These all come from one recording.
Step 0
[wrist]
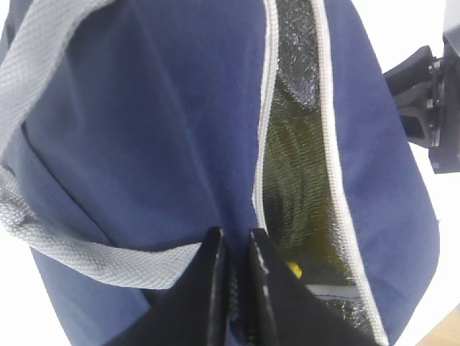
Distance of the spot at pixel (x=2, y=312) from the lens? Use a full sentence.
The spot at pixel (x=2, y=312) has a depth from the camera of 271 millimeters.
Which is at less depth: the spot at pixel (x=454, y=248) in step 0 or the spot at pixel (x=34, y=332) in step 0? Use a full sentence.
Of the spot at pixel (x=454, y=248) in step 0 and the spot at pixel (x=34, y=332) in step 0, the camera is closer to the spot at pixel (x=34, y=332) in step 0.
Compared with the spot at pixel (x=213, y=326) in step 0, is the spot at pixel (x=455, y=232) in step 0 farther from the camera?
yes
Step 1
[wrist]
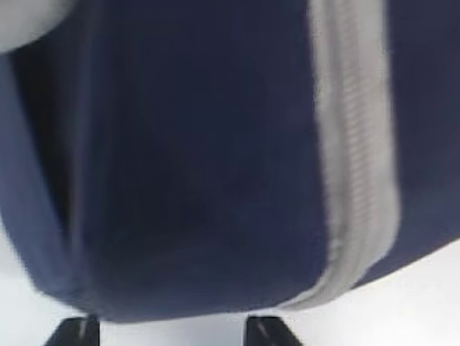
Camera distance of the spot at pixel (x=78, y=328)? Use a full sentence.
The range from the camera to the spot at pixel (x=78, y=328) is 109 millimeters.
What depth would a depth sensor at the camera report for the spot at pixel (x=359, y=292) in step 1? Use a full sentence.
Measured from the camera, the spot at pixel (x=359, y=292) in step 1 is 343 millimeters away.
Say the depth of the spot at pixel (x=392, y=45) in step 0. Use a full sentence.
Looking through the camera, the spot at pixel (x=392, y=45) in step 0 is about 459 millimeters away.
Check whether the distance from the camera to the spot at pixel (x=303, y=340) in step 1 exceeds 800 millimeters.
no
